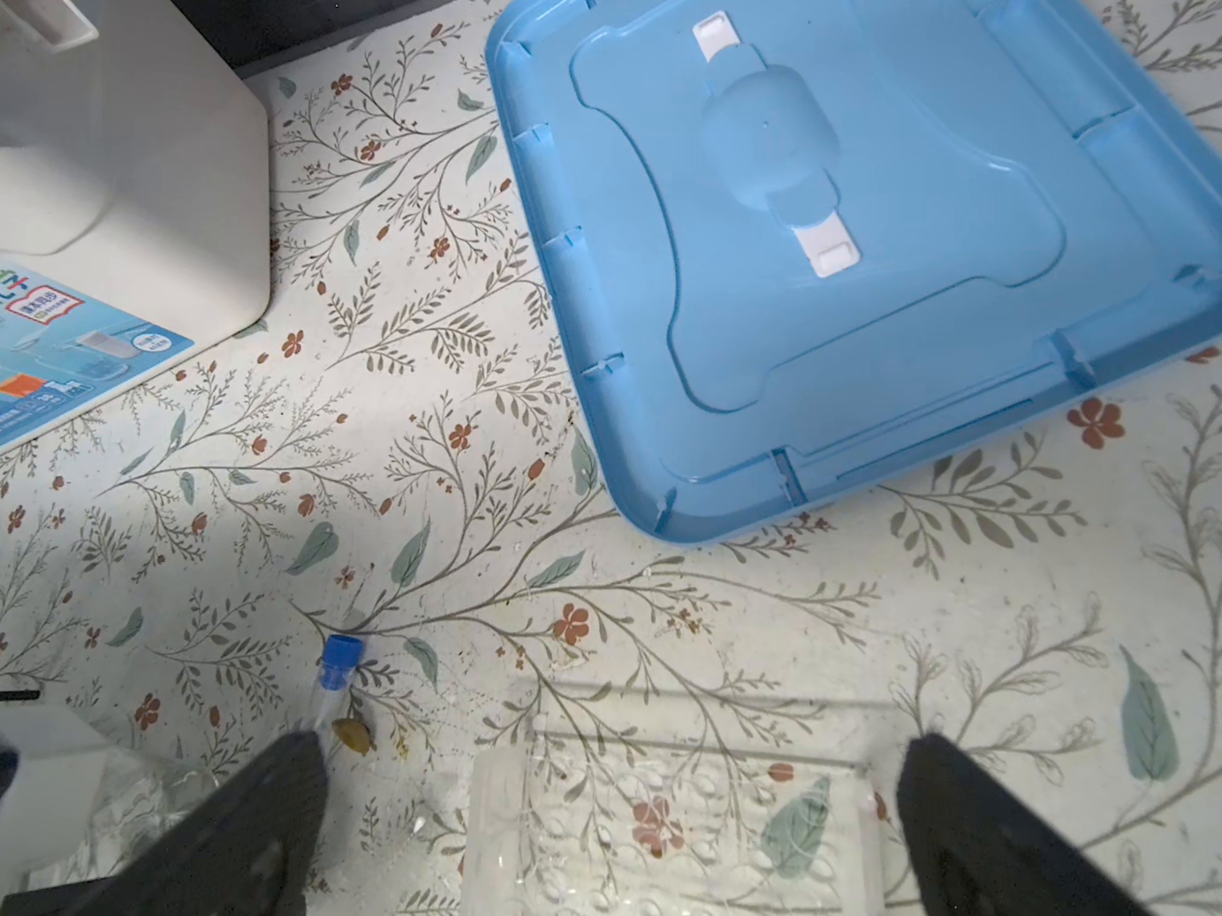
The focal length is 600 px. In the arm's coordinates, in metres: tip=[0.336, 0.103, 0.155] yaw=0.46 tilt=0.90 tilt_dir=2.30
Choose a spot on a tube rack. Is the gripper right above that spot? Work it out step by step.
Tube rack: at (669, 849)
Spot straight below the gripper: (731, 720)
Error right in the image ≈ -0.025 m
Error up in the image ≈ -0.039 m
Image right, in the arm's axes = (cos(yaw), sin(yaw)) = (cos(0.46), sin(0.46)) = (0.896, 0.444)
Image up, in the arm's axes = (-sin(yaw), cos(yaw)) = (-0.444, 0.896)
Move = error right * image right + error up * image up = -0.025 * (0.896, 0.444) + (-0.039) * (-0.444, 0.896) = (-0.005, -0.046) m
Goal = tip + move = (0.336, 0.103) + (-0.005, -0.046) = (0.331, 0.057) m
Length of the move = sqrt((-0.005)^2 + (-0.046)^2) = 0.046 m
Lined up (within 0.02 m)? 0.046 >= 0.02, so no
